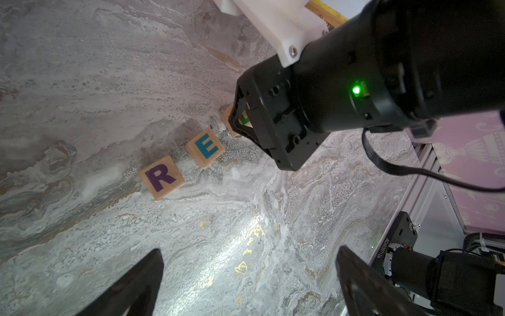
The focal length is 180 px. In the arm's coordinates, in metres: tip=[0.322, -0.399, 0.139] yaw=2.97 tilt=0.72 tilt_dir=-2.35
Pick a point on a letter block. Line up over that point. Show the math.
Letter block: pixel (162, 177)
Where the gripper would land: (203, 213)
Error right in the picture ≈ -0.045 m
Error up in the picture ≈ 0.039 m
Picture right, in the arm's axes = (cos(yaw), sin(yaw)) = (cos(2.97), sin(2.97)) = (-0.985, 0.171)
Picture up, in the arm's axes = (-sin(yaw), cos(yaw)) = (-0.171, -0.985)
Move = error right * picture right + error up * picture up = -0.045 * (-0.985, 0.171) + 0.039 * (-0.171, -0.985) = (0.038, -0.046) m
Goal = tip + move = (0.322, -0.399) + (0.038, -0.046) = (0.360, -0.445) m
Length of the move = sqrt(0.038^2 + (-0.046)^2) = 0.060 m
Lined up already (within 0.02 m)? 0.060 >= 0.02, so no
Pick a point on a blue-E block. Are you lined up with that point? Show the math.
Blue-E block: pixel (207, 153)
Where the gripper would land: (203, 213)
Error right in the picture ≈ -0.004 m
Error up in the picture ≈ 0.061 m
Picture right, in the arm's axes = (cos(yaw), sin(yaw)) = (cos(2.97), sin(2.97)) = (-0.985, 0.171)
Picture up, in the arm's axes = (-sin(yaw), cos(yaw)) = (-0.171, -0.985)
Move = error right * picture right + error up * picture up = -0.004 * (-0.985, 0.171) + 0.061 * (-0.171, -0.985) = (-0.006, -0.061) m
Goal = tip + move = (0.322, -0.399) + (-0.006, -0.061) = (0.316, -0.460) m
Length of the move = sqrt((-0.006)^2 + (-0.061)^2) = 0.061 m
Lined up (within 0.02 m)? 0.061 >= 0.02, so no
